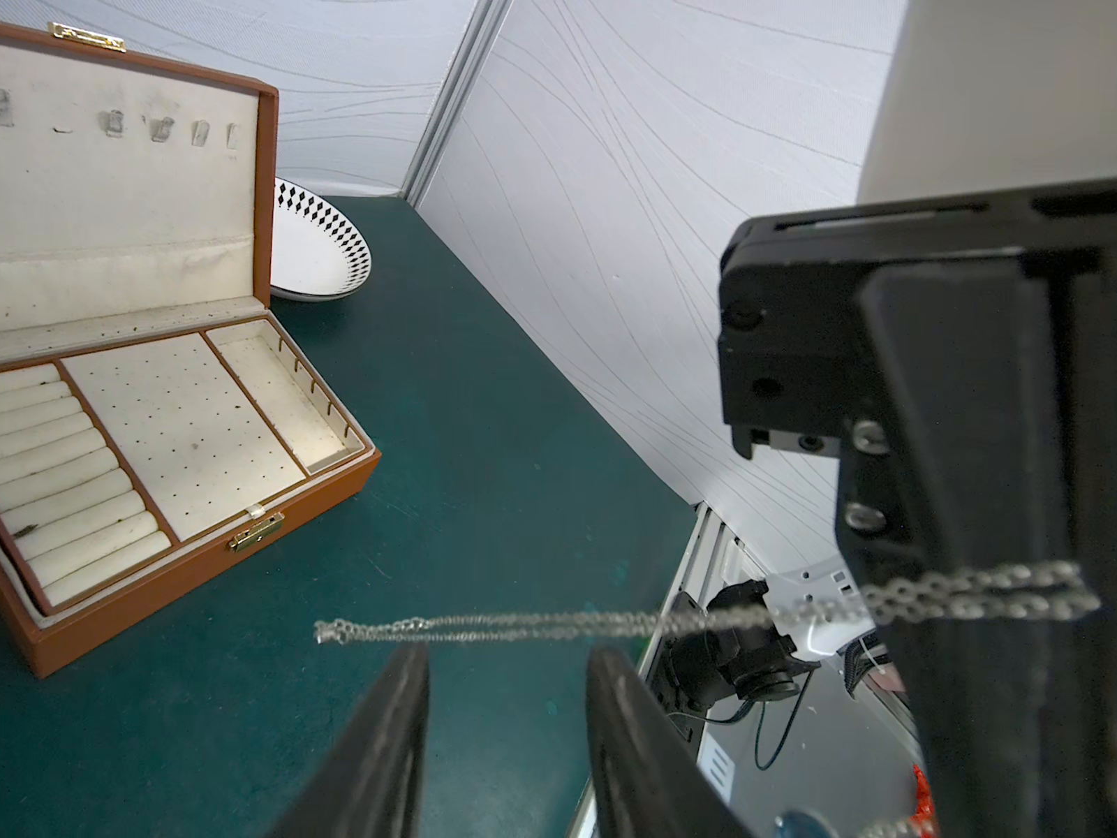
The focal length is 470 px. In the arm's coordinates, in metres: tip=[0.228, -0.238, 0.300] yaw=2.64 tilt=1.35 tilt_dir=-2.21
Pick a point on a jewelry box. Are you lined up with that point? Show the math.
Jewelry box: at (195, 553)
Going straight down, the gripper lands: below the picture
Offset right in the picture ≈ -0.085 m
Offset up in the picture ≈ 0.121 m
Picture right, in the arm's axes = (cos(yaw), sin(yaw)) = (cos(2.64), sin(2.64)) = (-0.877, 0.481)
Picture up, in the arm's axes = (-sin(yaw), cos(yaw)) = (-0.481, -0.877)
Move = offset right × picture right + offset up × picture up = -0.085 × (-0.877, 0.481) + 0.121 × (-0.481, -0.877) = (0.016, -0.147) m
Target = tip + move = (0.228, -0.238) + (0.016, -0.147) = (0.244, -0.385) m
Distance to move = √(0.016² + (-0.147)²) = 0.148 m
Lined up (within 0.02 m)? 0.148 ≥ 0.02, so no
